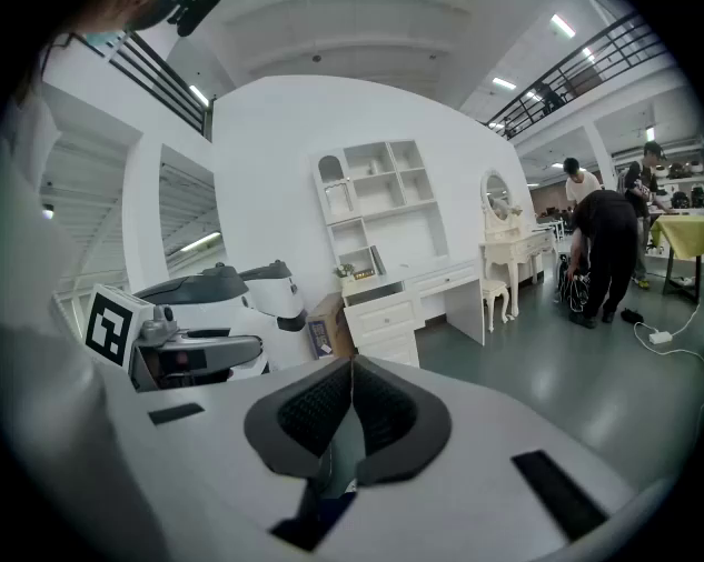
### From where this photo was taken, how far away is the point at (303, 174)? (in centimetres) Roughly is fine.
It's 146 centimetres away.

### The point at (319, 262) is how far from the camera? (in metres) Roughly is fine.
1.59 metres or so.

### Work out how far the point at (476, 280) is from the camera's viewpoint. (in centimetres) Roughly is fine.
About 110 centimetres from the camera.

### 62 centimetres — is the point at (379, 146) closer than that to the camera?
No.

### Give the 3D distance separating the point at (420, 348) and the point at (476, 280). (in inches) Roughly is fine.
Close to 31 inches.

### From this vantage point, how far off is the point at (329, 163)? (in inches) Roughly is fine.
Estimated at 48 inches.

